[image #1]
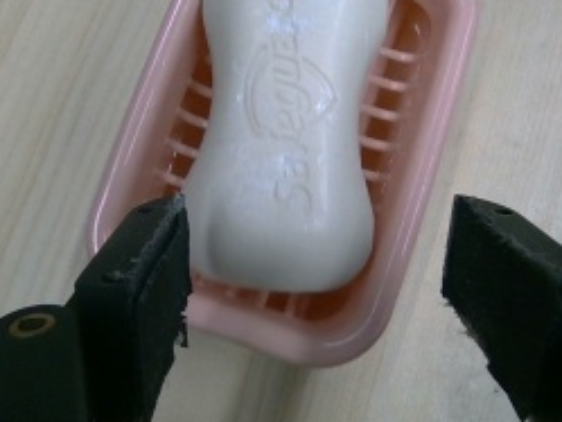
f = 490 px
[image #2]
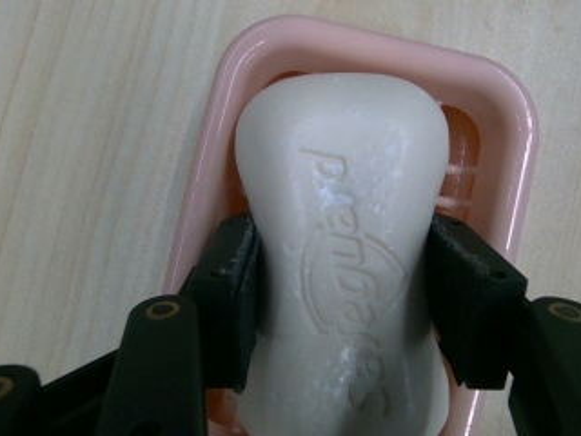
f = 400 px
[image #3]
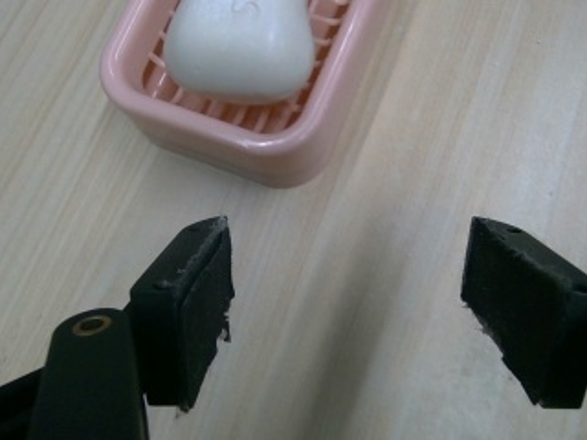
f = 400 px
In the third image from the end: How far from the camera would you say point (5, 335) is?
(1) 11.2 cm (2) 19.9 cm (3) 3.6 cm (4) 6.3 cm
4
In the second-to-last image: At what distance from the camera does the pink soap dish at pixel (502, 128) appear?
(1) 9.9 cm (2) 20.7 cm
1
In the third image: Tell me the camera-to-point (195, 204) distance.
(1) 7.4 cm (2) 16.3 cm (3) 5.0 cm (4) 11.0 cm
2
